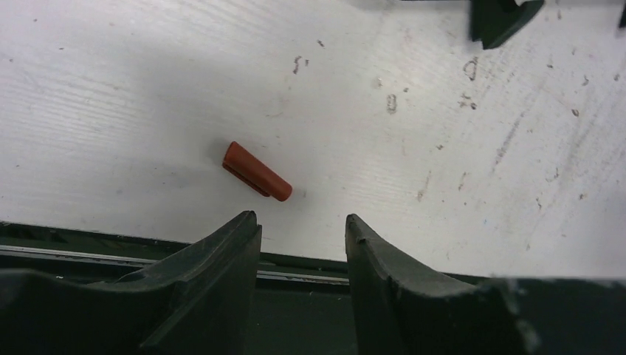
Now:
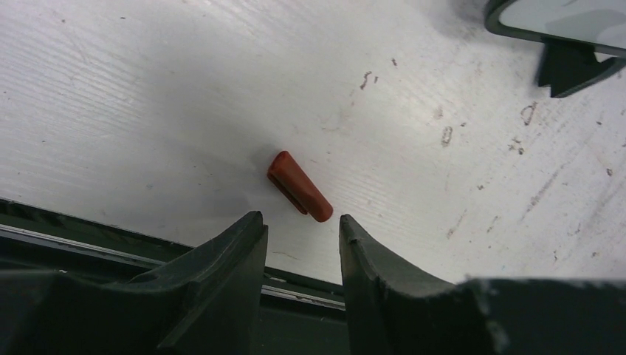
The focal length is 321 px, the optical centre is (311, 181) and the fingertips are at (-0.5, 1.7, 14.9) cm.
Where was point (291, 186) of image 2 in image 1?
[248, 172]
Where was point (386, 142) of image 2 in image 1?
[332, 118]
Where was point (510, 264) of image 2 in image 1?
[492, 217]
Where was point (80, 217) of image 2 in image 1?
[65, 227]
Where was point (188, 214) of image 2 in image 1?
[160, 212]
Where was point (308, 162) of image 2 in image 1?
[260, 148]
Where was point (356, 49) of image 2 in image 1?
[281, 38]
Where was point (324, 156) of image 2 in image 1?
[274, 140]
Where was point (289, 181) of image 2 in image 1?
[244, 168]
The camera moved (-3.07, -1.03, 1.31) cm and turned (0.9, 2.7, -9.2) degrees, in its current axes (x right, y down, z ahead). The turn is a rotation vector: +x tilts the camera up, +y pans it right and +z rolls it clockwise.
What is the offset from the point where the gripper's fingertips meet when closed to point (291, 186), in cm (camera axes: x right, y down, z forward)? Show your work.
Match in image 1: (248, 172)
Lens distortion: small
Corrected for the turn = (248, 172) rotated by (-0.9, -2.7, 9.2) degrees = (234, 166)
Shift in x = 234 - 291 = -57 px
Pixels from centre = 234 - 311 = -77 px
Depth = (focal length * move right - pixels from centre * move ahead) / shift = (321 * (-3.07) - (-77) * 1.31) / (-57) = (-985.47 - (-100.87)) / (-57) = -884.6 / (-57) = 15.5 cm
Right of the camera = (x - centre x) * depth / focal length = (291 - 311) * 15.5 / 321 = -1.0 cm
Down from the camera = (y - centre y) * depth / focal length = (186 - 181) * 15.5 / 321 = 0.2 cm
Offset = (right, down, depth) - fingertips = (-1.0, 0.2, 15.5) - (-0.5, 1.7, 14.9) = (-0.5, -1.5, 0.6) cm
Between the fingers? maybe
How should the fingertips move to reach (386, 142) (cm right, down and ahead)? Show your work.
Match in image 1: (332, 118)
Lens distortion: small
Corrected for the turn = (332, 118) rotated by (-0.9, -2.7, 9.2) degrees = (326, 126)
Shift in x = 326 - 386 = -60 px
Pixels from centre = 326 - 311 = 15 px
Depth = (focal length * move right - pixels from centre * move ahead) / shift = (321 * (-3.07) - 15 * 1.31) / (-60) = (-985.47 - 19.65) / (-60) = -1005.12 / (-60) = 16.8 cm
Right of the camera = (x - centre x) * depth / focal length = (386 - 311) * 16.8 / 321 = 3.9 cm
Down from the camera = (y - centre y) * depth / focal length = (142 - 181) * 16.8 / 321 = -2.0 cm
Offset = (right, down, depth) - fingertips = (3.9, -2.0, 16.8) - (-0.5, 1.7, 14.9) = (4.4, -3.7, 1.9) cm
Between the fingers? no
